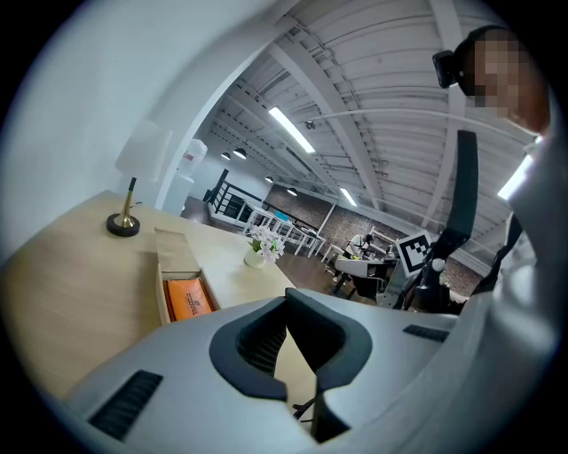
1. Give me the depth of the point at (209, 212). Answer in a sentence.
The camera's distance to the point at (209, 212) comes out to 10.8ft.
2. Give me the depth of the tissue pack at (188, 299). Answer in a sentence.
The camera's distance to the tissue pack at (188, 299) comes out to 0.7ft.
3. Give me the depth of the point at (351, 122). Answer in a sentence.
The camera's distance to the point at (351, 122) comes out to 5.5ft.
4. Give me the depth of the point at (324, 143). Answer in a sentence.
The camera's distance to the point at (324, 143) comes out to 8.8ft.
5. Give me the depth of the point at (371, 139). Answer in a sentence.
The camera's distance to the point at (371, 139) comes out to 6.2ft.
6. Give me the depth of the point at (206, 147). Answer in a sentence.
The camera's distance to the point at (206, 147) comes out to 4.4ft.
